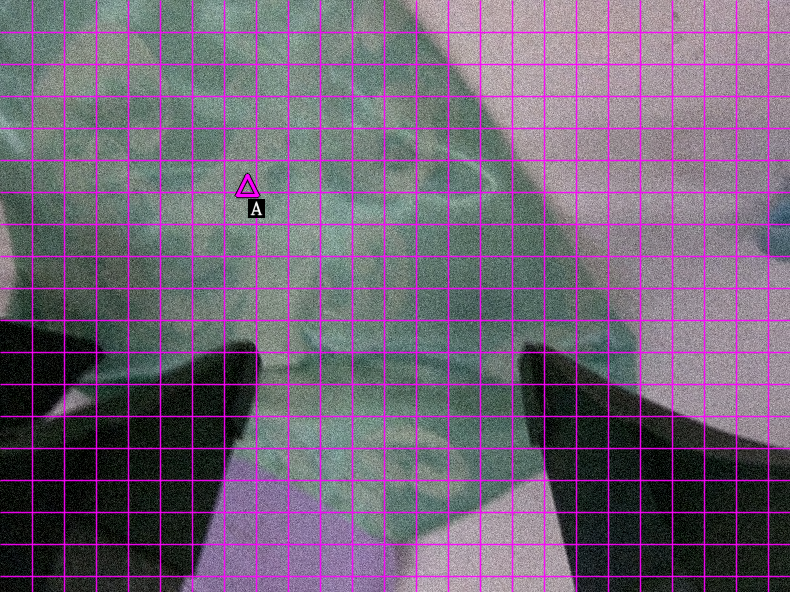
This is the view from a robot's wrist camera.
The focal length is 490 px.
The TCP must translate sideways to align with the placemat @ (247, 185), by 87 mm left.
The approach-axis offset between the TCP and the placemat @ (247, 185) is 144 mm.
